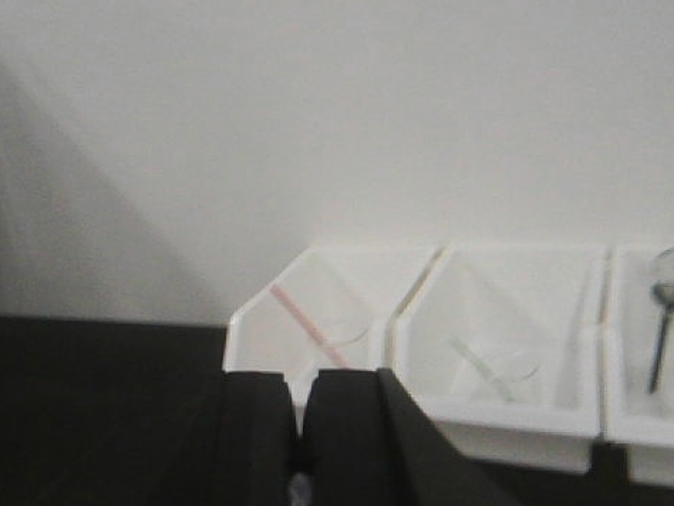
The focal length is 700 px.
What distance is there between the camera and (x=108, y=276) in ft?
3.091

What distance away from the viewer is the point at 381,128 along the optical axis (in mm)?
718

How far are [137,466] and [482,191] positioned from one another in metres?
0.425

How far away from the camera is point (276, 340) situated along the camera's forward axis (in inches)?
26.95

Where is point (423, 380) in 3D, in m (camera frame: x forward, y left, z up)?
(0.594, -0.071, -0.107)

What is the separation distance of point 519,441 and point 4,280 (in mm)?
787

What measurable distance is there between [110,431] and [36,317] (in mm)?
404

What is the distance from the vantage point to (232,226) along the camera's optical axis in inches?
32.89

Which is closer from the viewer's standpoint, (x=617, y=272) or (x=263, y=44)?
(x=617, y=272)

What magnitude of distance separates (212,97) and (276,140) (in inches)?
3.50

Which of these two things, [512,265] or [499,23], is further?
[512,265]

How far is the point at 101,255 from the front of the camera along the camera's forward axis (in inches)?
36.67

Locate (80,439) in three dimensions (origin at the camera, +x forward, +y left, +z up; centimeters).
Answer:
(69.9, 25.8, -18.8)

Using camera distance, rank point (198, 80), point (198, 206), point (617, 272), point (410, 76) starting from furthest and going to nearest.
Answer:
point (198, 206), point (198, 80), point (410, 76), point (617, 272)

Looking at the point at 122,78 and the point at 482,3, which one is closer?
the point at 482,3

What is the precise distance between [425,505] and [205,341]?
80.8 cm

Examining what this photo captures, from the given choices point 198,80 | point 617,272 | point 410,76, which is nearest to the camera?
point 617,272

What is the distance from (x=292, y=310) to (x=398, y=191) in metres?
0.168

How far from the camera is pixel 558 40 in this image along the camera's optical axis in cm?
62.8

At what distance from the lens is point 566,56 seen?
630 mm

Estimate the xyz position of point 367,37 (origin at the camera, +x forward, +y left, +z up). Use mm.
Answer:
(688, -30, 212)

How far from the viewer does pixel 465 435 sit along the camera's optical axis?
0.574 m

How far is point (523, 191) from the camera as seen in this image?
2.260ft
